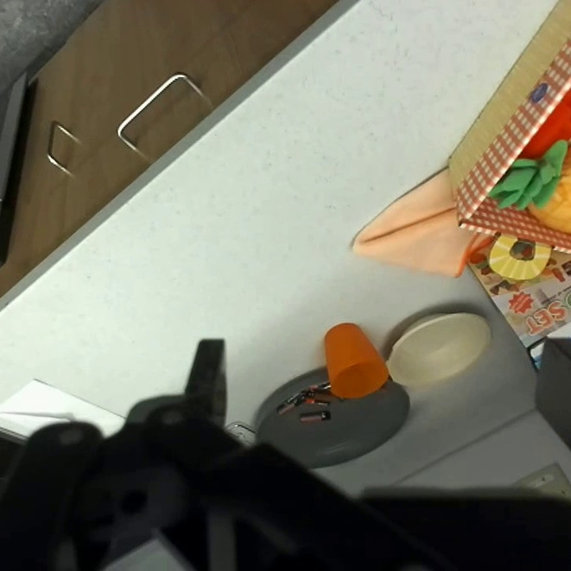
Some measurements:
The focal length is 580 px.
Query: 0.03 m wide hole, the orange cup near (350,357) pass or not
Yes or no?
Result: No.
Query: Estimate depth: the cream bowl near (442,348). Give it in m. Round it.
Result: The depth is 0.86 m.
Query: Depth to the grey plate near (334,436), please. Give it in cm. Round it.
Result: Somewhere near 94 cm.
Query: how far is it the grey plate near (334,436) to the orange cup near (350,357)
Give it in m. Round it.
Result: Straight line: 0.22 m.
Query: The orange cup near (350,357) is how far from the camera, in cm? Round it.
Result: 78 cm.
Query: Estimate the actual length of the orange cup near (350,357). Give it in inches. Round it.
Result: I'd put the orange cup near (350,357) at 4 in.
